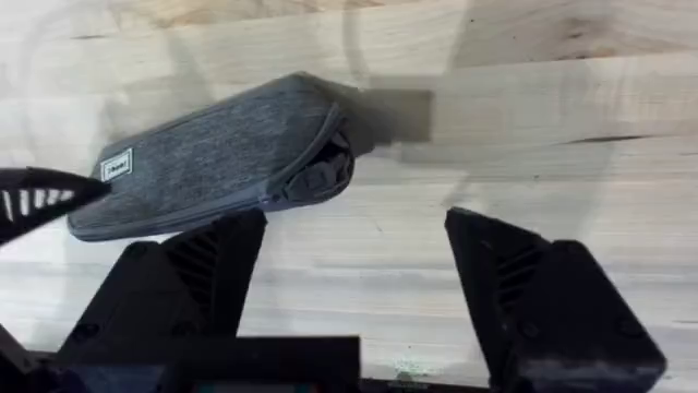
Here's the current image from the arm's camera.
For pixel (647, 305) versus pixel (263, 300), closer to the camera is pixel (647, 305).
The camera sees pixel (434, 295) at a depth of 37.8 centimeters.
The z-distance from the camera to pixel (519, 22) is 26.2 centimeters.
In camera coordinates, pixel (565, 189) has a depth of 30.8 centimeters.
